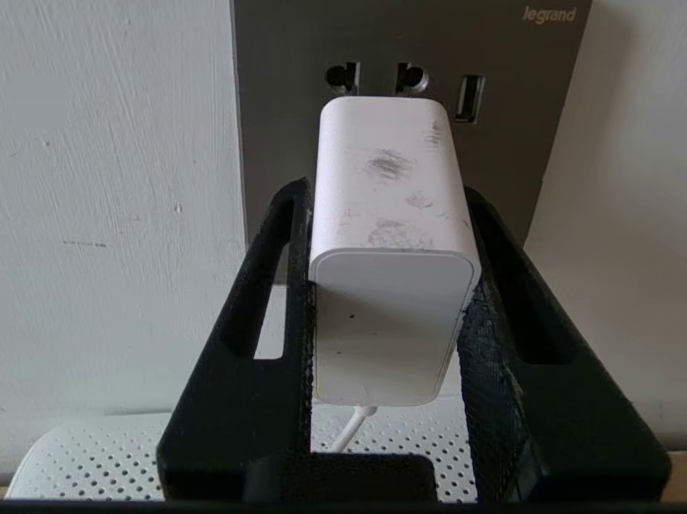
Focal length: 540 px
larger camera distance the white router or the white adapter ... the white router
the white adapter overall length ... 72 millimetres
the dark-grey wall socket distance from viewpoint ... 140 millimetres
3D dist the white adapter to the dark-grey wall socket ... 72 millimetres
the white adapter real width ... 30 millimetres
